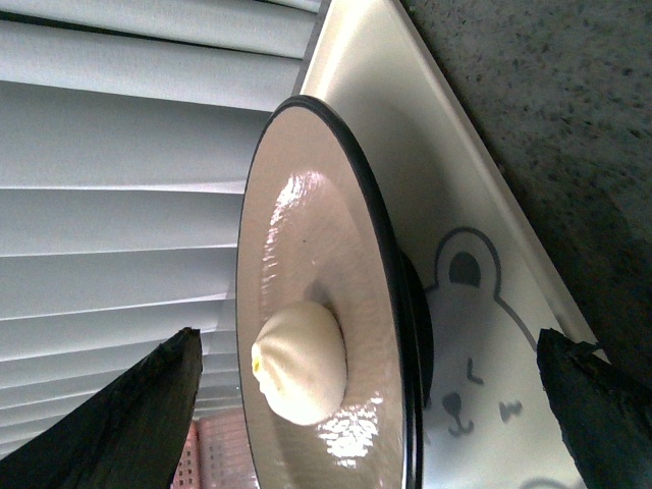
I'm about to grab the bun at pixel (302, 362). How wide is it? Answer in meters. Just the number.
0.045
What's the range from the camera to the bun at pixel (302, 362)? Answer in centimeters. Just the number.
18.0
